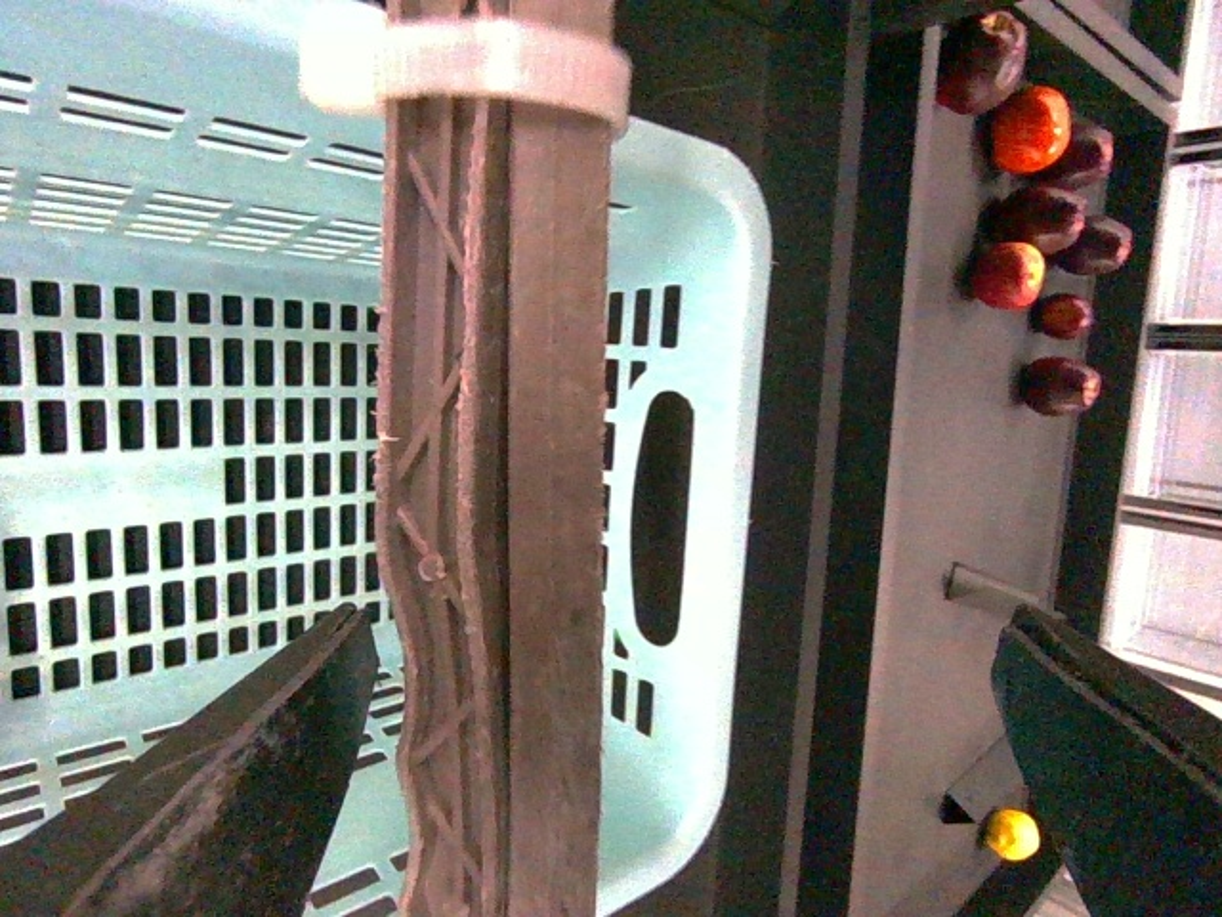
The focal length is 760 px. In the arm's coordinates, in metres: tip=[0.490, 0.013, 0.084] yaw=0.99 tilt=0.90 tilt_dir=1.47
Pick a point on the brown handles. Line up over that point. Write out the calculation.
Brown handles: pixel (499, 497)
Going straight down, the gripper lands at: (53, 424)
Offset right in the picture: about -0.019 m (measured parallel to the ground, though from here the point appears right of the landing spot)
Offset up in the picture: about 0.018 m (measured parallel to the ground, though from here the point appears below the landing spot)
Picture right, in the arm's axes = (cos(yaw), sin(yaw)) = (cos(0.99), sin(0.99)) = (0.549, 0.836)
Picture up, in the arm's axes = (-sin(yaw), cos(yaw)) = (-0.836, 0.549)
Move = offset right * picture right + offset up * picture up = -0.019 * (0.549, 0.836) + 0.018 * (-0.836, 0.549) = (-0.025, -0.006) m
New position = tip + move = (0.490, 0.013) + (-0.025, -0.006) = (0.465, 0.007) m
Distance to move = sqrt((-0.025)^2 + (-0.006)^2) = 0.026 m
Lined up to begin with (within 0.02 m)? 0.026 >= 0.02, so no
